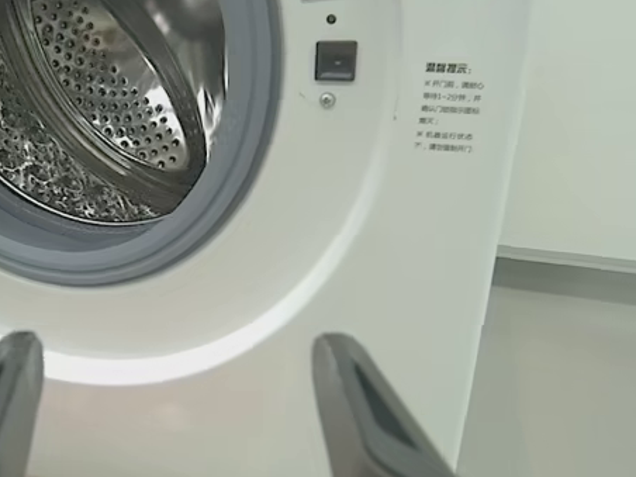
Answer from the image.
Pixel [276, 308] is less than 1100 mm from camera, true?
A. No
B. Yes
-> B
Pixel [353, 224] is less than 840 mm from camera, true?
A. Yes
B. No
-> A
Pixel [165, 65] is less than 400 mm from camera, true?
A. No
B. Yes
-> A
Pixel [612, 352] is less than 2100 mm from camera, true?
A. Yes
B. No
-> A
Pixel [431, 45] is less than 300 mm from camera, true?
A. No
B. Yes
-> A
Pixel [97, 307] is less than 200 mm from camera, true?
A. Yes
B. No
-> B
